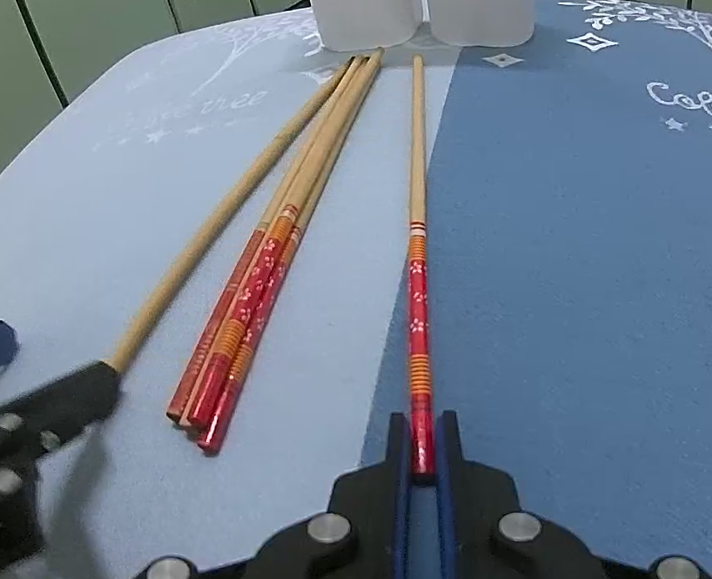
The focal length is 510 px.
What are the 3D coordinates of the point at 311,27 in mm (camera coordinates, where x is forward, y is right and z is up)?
(362, -40, 204)

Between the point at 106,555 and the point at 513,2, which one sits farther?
the point at 513,2

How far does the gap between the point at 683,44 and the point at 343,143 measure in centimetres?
23.4

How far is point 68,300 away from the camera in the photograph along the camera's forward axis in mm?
200

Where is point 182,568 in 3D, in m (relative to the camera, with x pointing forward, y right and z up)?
(0.064, -0.027, -0.040)

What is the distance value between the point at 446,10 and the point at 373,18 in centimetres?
4.7

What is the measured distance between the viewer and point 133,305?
18.7 cm

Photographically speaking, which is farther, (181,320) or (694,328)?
(181,320)

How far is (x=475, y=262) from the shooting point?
0.16 metres

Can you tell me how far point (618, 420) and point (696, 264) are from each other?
0.07 m

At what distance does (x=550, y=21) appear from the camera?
297 mm

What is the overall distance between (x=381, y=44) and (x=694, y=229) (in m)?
0.23

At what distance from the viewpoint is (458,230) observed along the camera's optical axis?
0.17 metres

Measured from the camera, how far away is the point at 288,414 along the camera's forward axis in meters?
0.14

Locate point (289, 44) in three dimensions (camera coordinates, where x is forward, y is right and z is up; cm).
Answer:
(34.4, -5.3, 17.9)

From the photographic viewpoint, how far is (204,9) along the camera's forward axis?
1608 mm

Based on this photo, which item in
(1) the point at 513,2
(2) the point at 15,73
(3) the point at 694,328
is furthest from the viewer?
(2) the point at 15,73

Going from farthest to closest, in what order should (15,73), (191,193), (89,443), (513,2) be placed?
(15,73), (513,2), (191,193), (89,443)

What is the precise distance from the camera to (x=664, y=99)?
0.21m

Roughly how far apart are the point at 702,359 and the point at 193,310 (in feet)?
0.55

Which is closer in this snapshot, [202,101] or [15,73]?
[202,101]

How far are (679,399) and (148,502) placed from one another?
151 millimetres

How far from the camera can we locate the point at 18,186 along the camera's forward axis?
30.6cm
